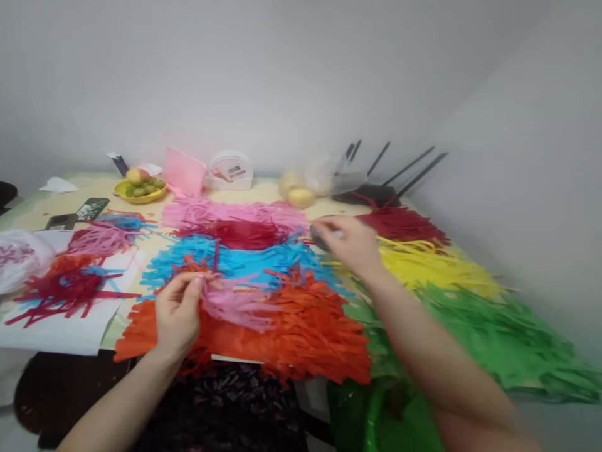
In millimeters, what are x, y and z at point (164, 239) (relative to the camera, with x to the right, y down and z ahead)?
(-382, 54, 490)

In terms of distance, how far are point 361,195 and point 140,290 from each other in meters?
0.777

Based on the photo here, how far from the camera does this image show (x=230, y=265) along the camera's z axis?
1.547 ft

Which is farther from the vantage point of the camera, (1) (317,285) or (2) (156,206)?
(2) (156,206)

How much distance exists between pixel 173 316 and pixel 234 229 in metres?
0.402

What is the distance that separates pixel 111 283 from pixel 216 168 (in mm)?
571

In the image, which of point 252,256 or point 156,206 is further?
point 156,206

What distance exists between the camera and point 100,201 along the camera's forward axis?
0.521m

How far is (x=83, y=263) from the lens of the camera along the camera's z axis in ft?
1.089

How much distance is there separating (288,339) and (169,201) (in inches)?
25.41

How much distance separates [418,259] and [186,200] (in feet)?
2.296

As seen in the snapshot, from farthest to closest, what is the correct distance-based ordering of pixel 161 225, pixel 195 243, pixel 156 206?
pixel 156 206 → pixel 161 225 → pixel 195 243

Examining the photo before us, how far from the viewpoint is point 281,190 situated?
0.757 metres

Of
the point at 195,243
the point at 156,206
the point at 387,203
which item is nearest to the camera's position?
the point at 195,243

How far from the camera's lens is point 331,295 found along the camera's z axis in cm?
46.7

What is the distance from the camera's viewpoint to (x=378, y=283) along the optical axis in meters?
0.330

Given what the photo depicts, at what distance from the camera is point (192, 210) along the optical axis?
56.9 centimetres

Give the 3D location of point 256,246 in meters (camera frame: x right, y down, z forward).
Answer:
(-0.114, 0.074, 0.537)

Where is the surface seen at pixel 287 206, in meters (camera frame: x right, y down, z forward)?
(-0.048, -0.093, 0.740)

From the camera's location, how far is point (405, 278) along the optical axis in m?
0.576

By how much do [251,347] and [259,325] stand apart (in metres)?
0.095

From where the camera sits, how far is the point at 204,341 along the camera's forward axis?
32.3 centimetres
